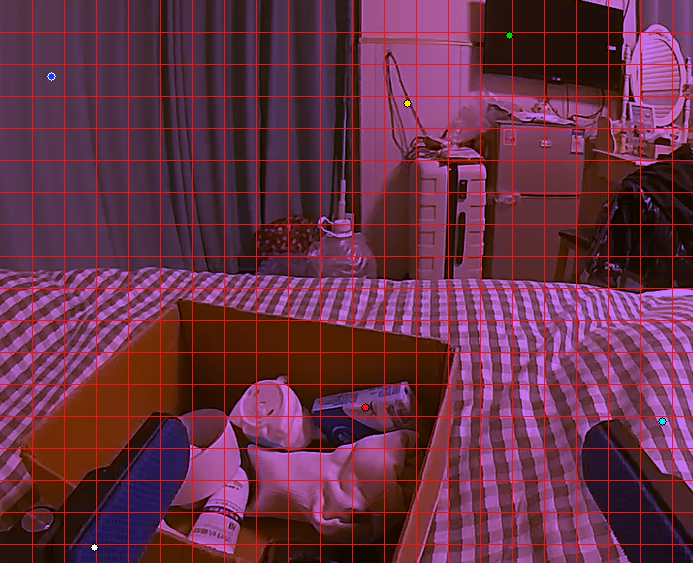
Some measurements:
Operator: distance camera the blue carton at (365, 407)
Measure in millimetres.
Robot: 300mm
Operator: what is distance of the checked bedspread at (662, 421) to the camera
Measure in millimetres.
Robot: 262mm
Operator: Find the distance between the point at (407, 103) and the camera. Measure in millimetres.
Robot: 2007mm
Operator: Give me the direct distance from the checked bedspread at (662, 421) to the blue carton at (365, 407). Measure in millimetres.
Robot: 202mm
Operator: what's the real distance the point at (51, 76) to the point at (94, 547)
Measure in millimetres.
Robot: 1418mm
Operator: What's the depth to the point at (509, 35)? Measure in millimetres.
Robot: 1826mm
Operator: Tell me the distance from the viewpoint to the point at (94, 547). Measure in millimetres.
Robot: 64mm
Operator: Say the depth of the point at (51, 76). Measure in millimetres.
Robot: 1071mm
